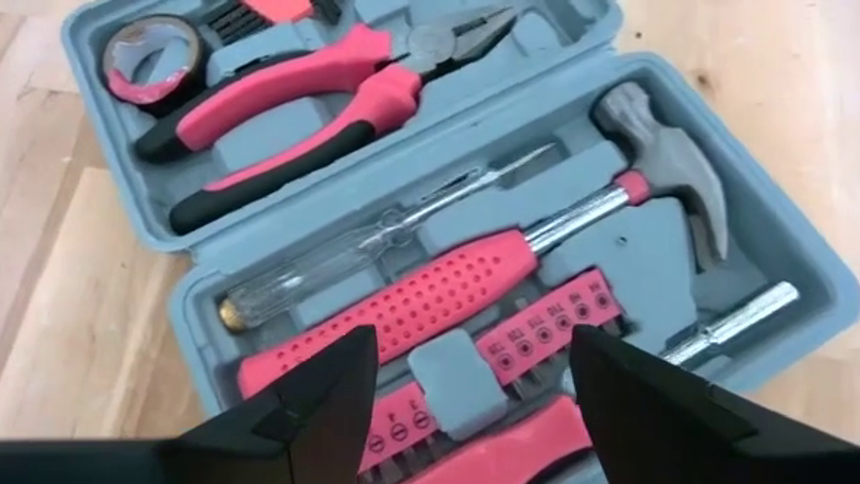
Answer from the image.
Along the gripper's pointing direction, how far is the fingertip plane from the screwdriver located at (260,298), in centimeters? Approx. 5.1 cm.
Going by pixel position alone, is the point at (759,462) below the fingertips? Yes.
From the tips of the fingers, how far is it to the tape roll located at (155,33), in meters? It measures 0.190 m.
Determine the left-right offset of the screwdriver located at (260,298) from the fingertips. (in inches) 2.7 in left, approximately.
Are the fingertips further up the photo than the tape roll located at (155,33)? No.
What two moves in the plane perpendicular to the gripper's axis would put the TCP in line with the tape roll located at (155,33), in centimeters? Move the gripper 12.6 cm left and 7.7 cm up.
